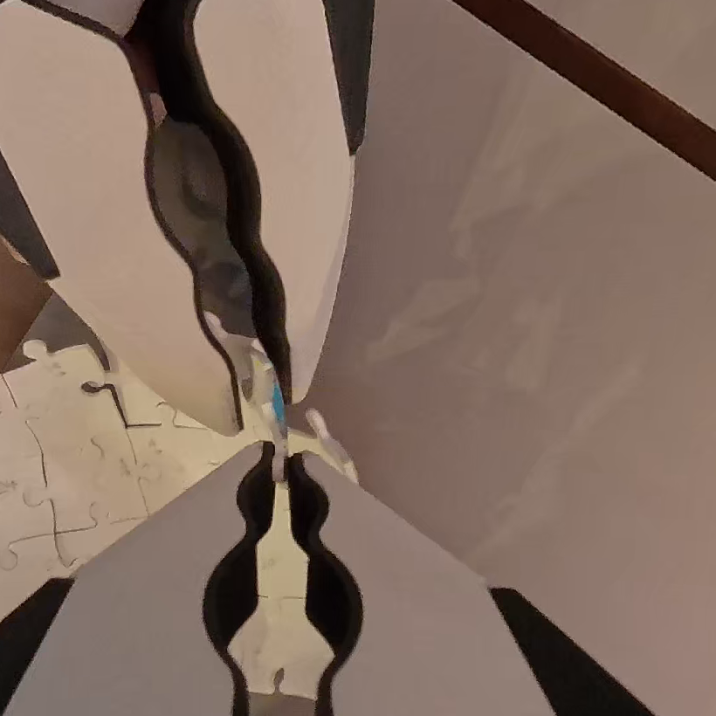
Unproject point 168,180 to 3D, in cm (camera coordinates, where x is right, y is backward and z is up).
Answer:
(-5.5, -21.2, 4.8)

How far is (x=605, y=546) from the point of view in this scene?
18.9cm

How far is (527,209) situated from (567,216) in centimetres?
1.0

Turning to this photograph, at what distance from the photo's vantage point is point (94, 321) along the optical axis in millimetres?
138

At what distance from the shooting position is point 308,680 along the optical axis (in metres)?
0.190

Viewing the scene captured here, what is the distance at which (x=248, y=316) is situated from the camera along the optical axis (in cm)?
20.7

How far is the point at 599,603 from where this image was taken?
0.611ft

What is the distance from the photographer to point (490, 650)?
0.268 feet

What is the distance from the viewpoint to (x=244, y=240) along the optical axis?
15.8cm

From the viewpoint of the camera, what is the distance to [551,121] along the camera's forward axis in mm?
207

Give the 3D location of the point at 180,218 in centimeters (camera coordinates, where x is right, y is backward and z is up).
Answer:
(-5.2, -21.1, 3.7)

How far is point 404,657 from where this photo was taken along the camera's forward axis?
7.9 cm

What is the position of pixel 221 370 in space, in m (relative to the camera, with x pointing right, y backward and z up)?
(-0.030, -0.153, -0.004)
